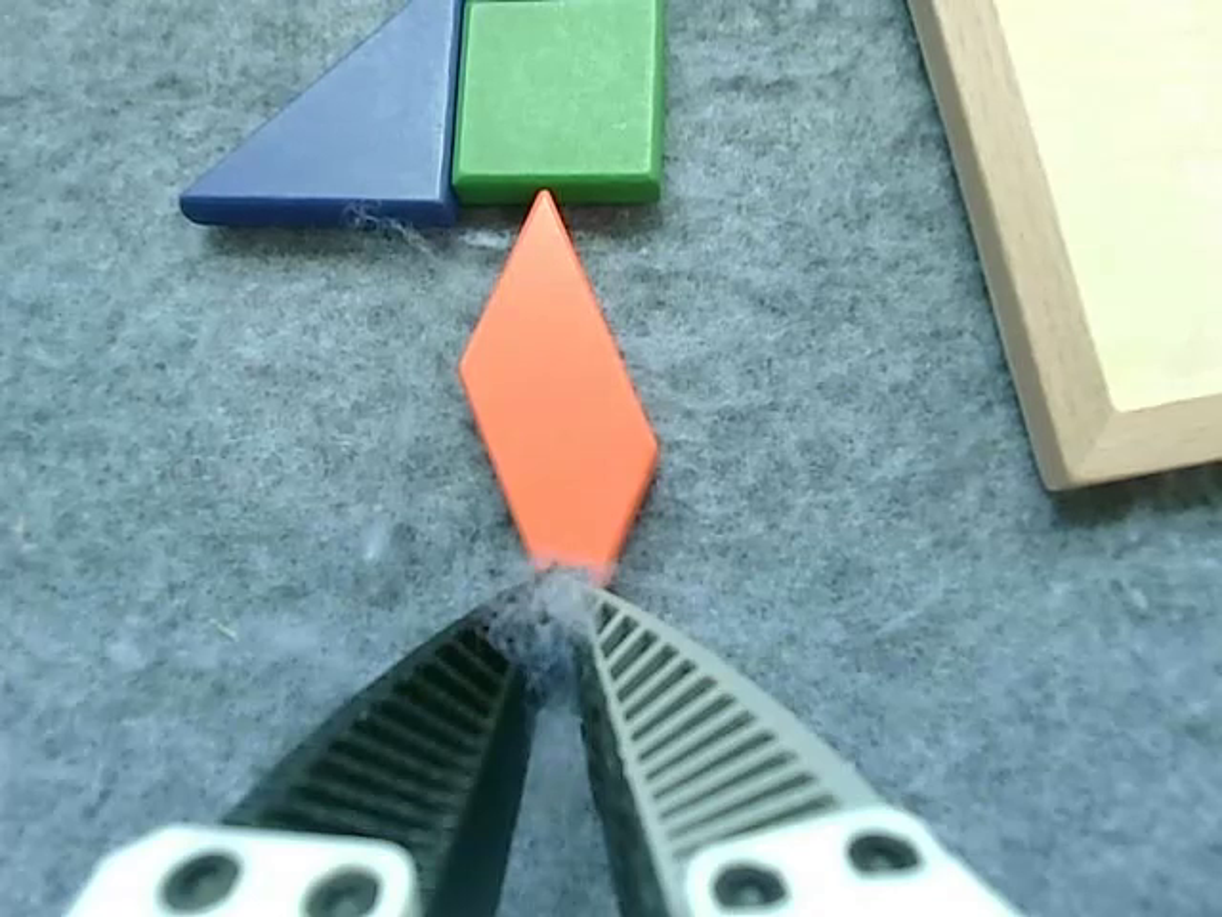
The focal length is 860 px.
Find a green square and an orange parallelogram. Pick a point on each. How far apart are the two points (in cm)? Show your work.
Green square: pixel (560, 94), depth ≈ 14.2 cm
Orange parallelogram: pixel (560, 409), depth ≈ 13.3 cm
Gap in the image plane ≈ 5.2 cm
Depth gap = 14.2 − 13.3 = 0.9 cm
Total distance = √(gap in the image plane² + depth gap²) = √(5.2² + 0.9²) = 5.3 cm
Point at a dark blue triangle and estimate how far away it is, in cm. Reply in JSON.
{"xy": [354, 146], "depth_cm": 14.4}
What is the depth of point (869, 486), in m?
0.14
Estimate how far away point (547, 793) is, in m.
0.13
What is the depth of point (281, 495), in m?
0.14
